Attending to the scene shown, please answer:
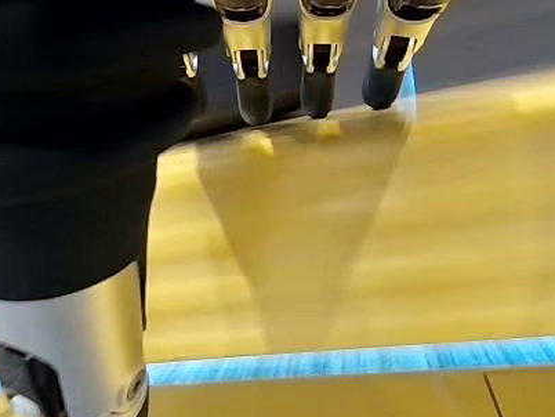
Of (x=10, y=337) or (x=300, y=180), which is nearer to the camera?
(x=10, y=337)

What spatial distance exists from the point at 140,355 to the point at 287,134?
0.087m

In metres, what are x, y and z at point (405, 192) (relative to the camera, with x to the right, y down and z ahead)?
(0.043, -0.005, 0.143)

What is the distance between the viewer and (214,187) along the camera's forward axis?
0.159 m

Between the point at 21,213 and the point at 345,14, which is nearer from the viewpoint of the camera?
the point at 21,213

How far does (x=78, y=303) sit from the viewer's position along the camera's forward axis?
7.1 centimetres

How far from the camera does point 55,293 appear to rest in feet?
0.226

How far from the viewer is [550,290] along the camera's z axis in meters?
0.140

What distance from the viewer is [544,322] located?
14.2 cm

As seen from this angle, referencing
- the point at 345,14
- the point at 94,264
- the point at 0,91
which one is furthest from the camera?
the point at 345,14

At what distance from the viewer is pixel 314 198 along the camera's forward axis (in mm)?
151

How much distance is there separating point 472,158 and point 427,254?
0.116 feet

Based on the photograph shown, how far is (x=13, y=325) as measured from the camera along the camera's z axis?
0.072 metres

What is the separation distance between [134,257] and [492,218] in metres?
0.114

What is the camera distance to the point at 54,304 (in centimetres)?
7.0

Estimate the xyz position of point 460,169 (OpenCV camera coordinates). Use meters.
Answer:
(0.059, -0.013, 0.137)

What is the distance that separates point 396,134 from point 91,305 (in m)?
0.104

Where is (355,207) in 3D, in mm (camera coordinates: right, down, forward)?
(27, 0, 148)

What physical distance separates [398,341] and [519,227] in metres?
0.057

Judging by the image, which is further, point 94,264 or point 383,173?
point 383,173

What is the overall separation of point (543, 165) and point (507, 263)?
0.034 meters

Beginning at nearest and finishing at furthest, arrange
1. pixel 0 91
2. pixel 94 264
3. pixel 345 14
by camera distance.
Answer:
pixel 0 91 < pixel 94 264 < pixel 345 14

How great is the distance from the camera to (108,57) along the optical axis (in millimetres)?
49
